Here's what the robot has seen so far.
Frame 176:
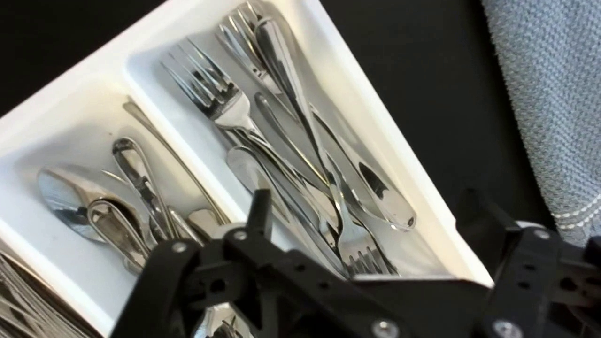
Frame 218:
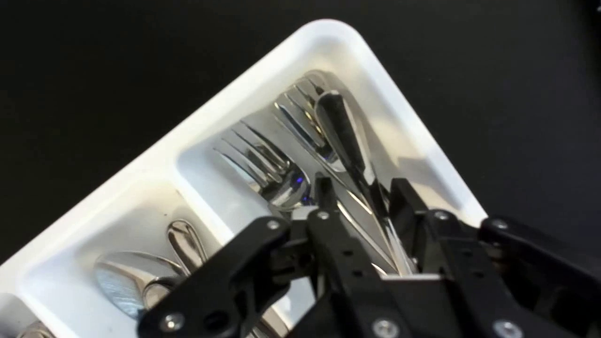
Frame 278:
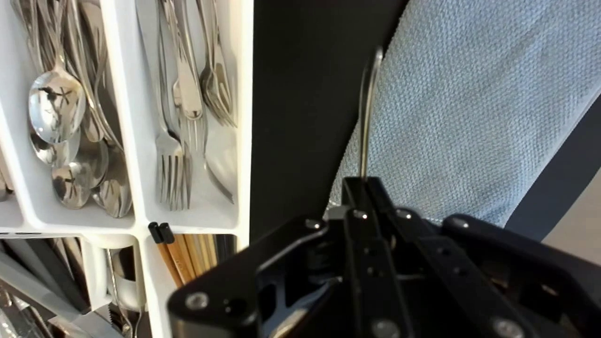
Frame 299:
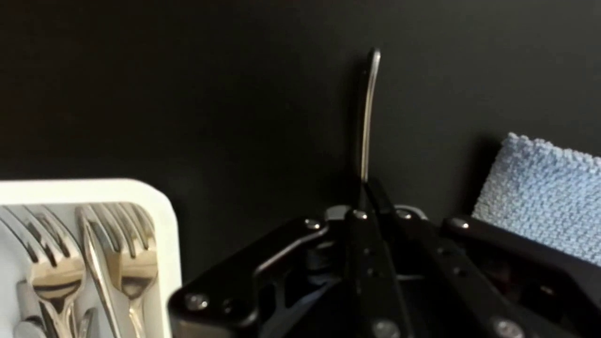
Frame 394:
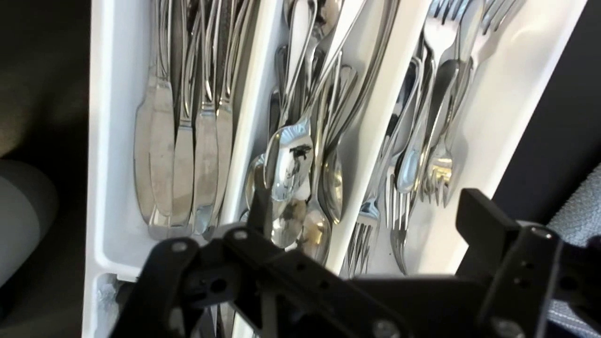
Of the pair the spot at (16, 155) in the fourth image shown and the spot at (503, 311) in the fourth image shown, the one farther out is the spot at (16, 155) in the fourth image shown.
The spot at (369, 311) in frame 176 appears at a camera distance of 0.074 m.
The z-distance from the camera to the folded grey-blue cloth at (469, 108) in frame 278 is 0.320 m.
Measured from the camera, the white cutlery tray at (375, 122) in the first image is 0.191 m away.
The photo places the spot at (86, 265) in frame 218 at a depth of 0.180 m.
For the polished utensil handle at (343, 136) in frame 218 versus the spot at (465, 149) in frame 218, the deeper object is the spot at (465, 149) in frame 218.
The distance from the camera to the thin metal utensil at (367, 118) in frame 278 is 0.172 m.
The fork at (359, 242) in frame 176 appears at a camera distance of 0.235 m.
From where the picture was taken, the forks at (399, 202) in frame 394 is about 0.298 m away.
